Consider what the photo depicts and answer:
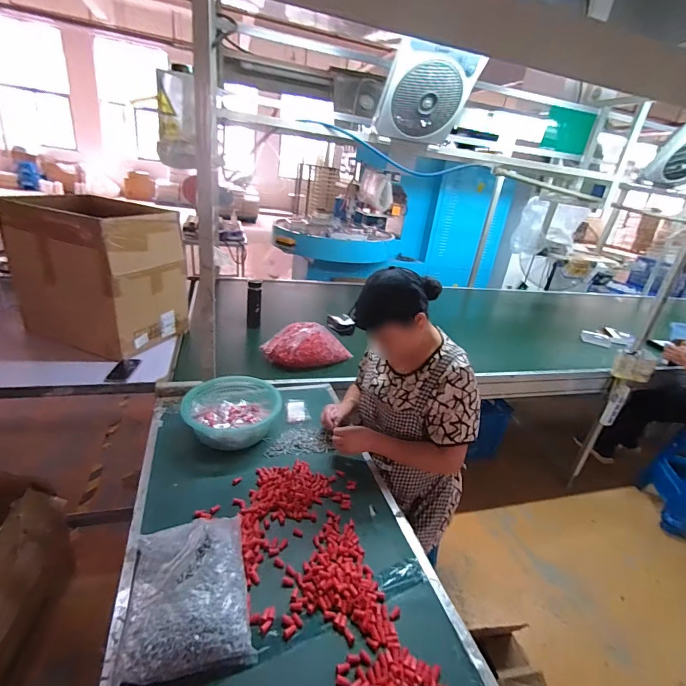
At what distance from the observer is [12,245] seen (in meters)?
1.39

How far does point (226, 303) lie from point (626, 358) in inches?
89.00

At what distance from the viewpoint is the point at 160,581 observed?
2.227 feet

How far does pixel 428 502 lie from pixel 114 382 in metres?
1.10

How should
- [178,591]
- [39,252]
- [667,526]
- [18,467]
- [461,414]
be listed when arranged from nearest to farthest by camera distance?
[178,591]
[461,414]
[39,252]
[18,467]
[667,526]

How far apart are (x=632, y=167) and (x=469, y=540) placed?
6.767 ft

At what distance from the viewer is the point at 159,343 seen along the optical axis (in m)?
1.55

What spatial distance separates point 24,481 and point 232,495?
39.17 inches

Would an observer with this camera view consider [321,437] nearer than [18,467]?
Yes

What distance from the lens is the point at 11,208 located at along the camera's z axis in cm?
128.5

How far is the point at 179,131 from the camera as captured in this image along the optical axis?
134.2 cm

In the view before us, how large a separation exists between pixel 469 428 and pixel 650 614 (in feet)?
4.28

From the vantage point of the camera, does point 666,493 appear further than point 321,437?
Yes

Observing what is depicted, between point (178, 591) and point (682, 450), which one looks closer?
point (178, 591)

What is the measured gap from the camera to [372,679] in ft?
2.02

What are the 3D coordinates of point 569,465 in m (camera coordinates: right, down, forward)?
(1.310, 0.711, 2.173)

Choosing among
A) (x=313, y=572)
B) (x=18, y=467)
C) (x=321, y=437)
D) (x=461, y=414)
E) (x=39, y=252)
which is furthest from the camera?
(x=18, y=467)

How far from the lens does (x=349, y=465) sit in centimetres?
105.1

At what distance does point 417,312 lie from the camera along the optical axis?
3.256ft

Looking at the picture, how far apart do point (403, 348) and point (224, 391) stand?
0.59 metres

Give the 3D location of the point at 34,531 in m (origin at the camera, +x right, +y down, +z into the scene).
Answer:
(-0.959, 0.586, 1.168)

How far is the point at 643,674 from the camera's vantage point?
4.418 ft

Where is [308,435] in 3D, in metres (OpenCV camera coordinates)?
(-0.106, 0.284, 1.154)
